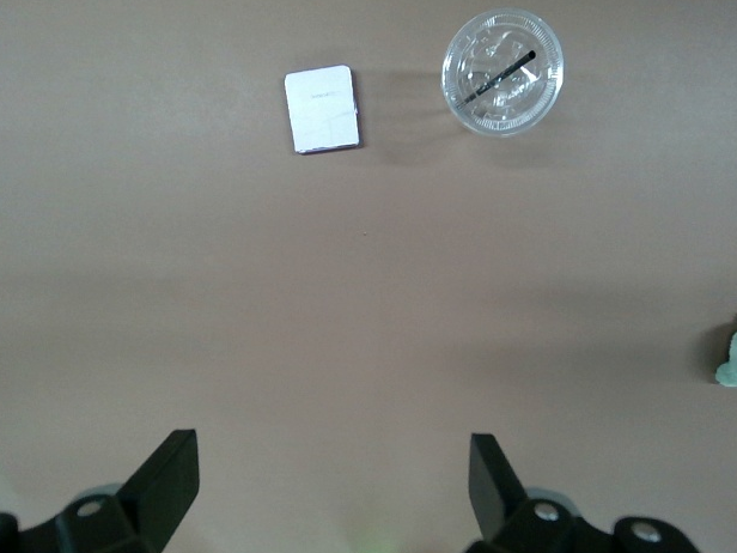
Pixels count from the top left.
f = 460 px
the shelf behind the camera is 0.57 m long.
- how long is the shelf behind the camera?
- 0.57 m
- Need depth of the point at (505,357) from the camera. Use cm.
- 58.0 cm
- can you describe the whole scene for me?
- a plain beige surface fills most of the view, with a flat white rounded rectangle and a clear round container with a dark stick-like thing across it near the top. a bit of something fuzzy-looking and pale teal pokes in at the right edge. two black gripper fingers reach in from the bottom corners.
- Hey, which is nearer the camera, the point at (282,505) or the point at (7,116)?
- The point at (7,116)
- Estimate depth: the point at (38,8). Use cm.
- 52.2 cm
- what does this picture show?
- a robot gripper's two black fingers over a plain beige surface, with a small white rectangular item, a clear round container and the edge of something pale teal in view.
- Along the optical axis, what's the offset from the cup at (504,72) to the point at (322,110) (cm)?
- 14.3 cm
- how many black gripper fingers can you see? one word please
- two
